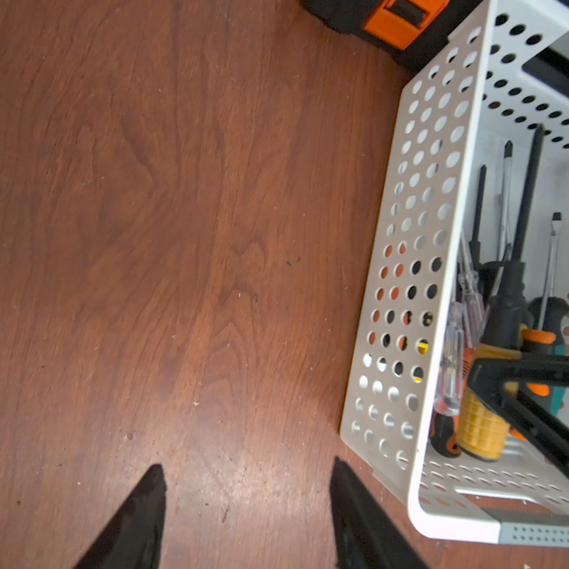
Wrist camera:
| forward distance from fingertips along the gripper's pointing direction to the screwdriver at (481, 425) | 7 cm |
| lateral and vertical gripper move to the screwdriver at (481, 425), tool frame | Right: 14 cm, down: 6 cm |
